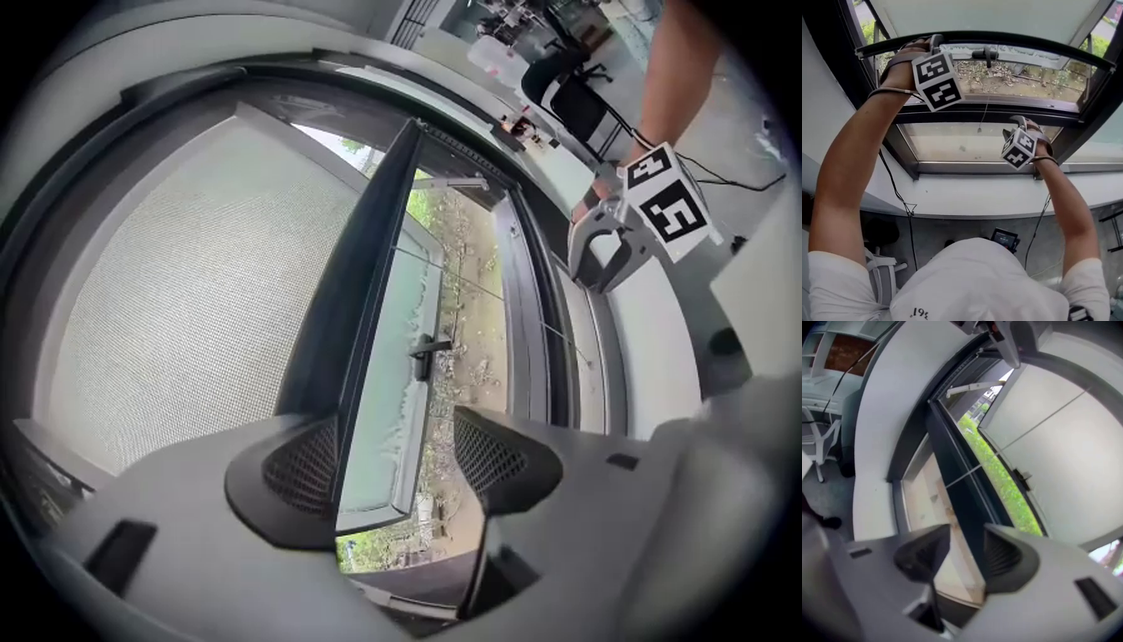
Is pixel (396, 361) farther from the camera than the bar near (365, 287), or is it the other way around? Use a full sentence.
Comparing the bar near (365, 287) and pixel (396, 361), the more distant object is pixel (396, 361).

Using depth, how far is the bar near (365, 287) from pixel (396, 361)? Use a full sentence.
The segment joining the bar near (365, 287) and pixel (396, 361) has a length of 34.0 cm.

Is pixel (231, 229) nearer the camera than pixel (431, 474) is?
Yes.

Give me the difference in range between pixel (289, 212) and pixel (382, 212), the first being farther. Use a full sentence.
Along the optical axis, pixel (289, 212) is offset behind pixel (382, 212) by 18.7 cm.

